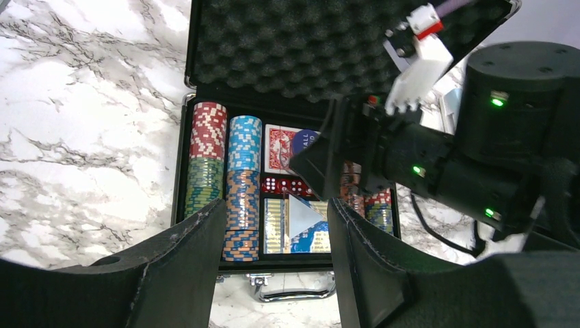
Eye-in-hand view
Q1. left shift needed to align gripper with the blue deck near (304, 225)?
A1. no

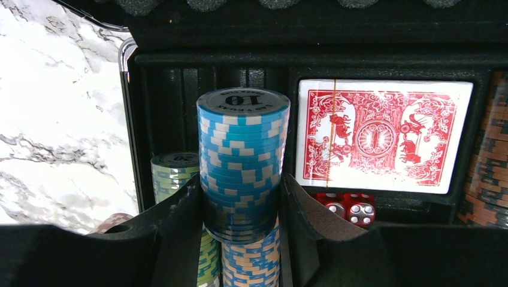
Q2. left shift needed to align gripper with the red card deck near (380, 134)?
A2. no

